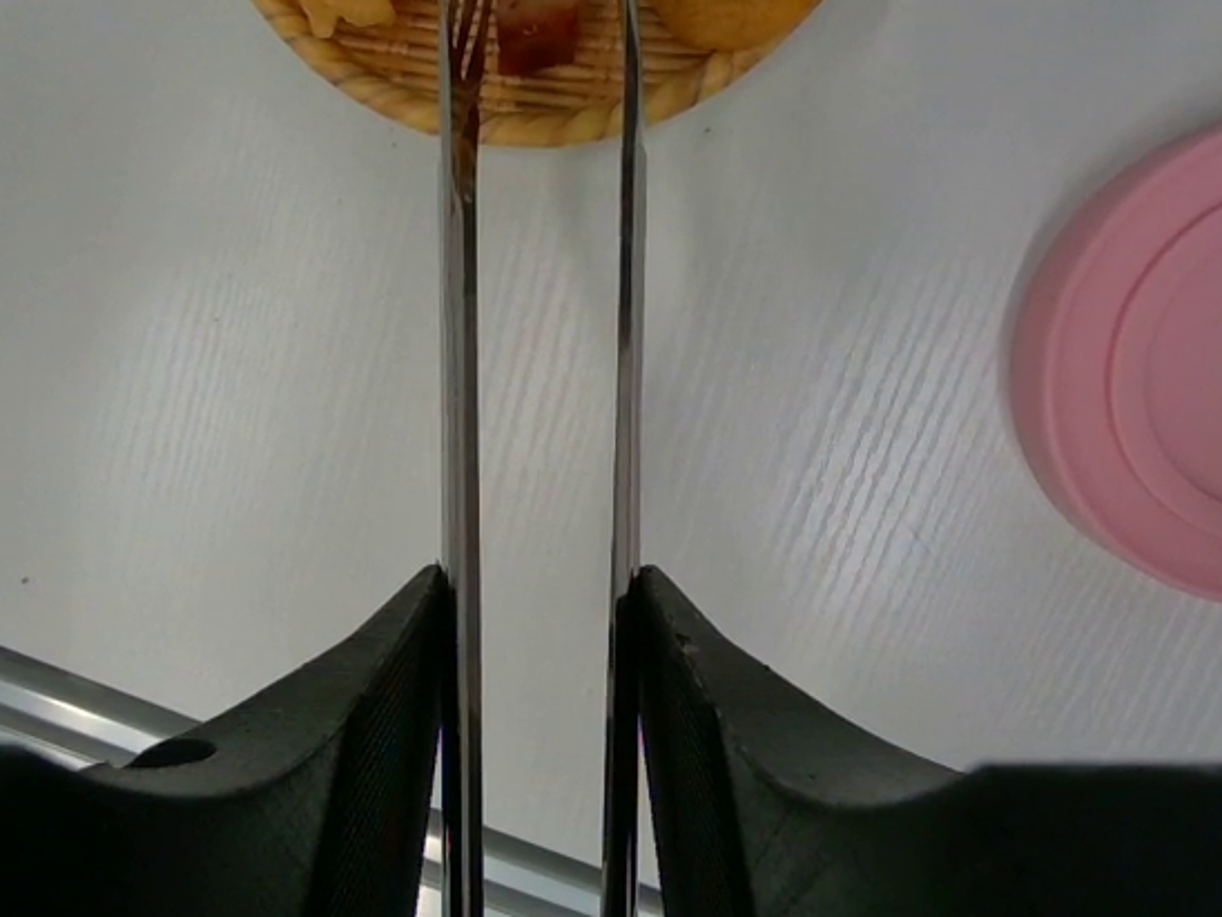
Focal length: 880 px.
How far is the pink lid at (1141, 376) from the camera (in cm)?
21.7
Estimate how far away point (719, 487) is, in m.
0.25
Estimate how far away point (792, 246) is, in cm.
23.4
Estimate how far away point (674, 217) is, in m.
0.24
